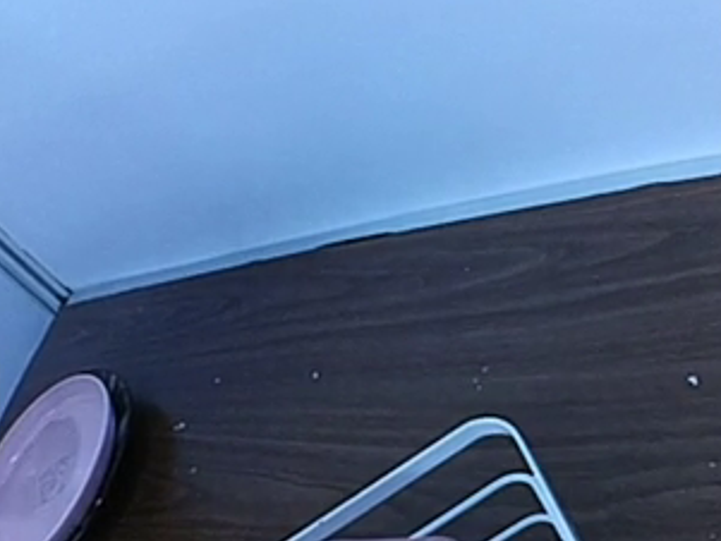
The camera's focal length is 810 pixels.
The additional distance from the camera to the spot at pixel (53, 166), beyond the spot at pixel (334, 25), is 0.251 metres.
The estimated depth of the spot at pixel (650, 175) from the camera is 0.528 metres.
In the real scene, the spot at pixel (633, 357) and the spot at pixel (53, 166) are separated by 0.625 metres, point to point.
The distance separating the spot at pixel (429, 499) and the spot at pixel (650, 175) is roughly 0.264 metres.
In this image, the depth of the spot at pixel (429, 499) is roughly 0.455 metres.
